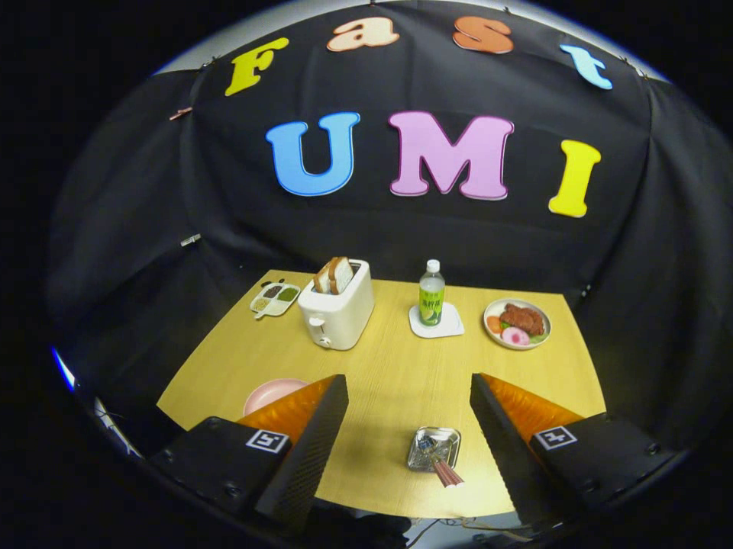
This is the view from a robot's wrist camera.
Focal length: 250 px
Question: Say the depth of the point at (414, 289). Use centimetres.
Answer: The depth is 81.4 centimetres.

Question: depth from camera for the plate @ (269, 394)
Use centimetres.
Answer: 48.5 centimetres from the camera.

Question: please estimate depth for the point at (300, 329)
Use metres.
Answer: Its depth is about 0.713 metres.

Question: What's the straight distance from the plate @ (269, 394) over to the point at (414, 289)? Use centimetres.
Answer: My estimate is 57.3 centimetres.

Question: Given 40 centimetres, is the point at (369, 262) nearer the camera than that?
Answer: No

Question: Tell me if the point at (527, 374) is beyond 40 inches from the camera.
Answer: No

